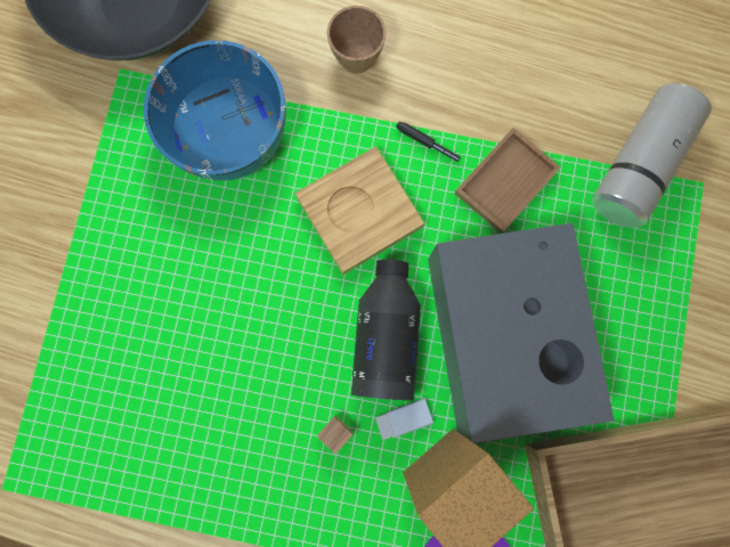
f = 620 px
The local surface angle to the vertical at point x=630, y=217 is 1 deg.
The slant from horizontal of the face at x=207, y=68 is 75 deg.
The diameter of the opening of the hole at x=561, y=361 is 4 centimetres.
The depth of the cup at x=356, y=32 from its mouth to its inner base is 4 centimetres.
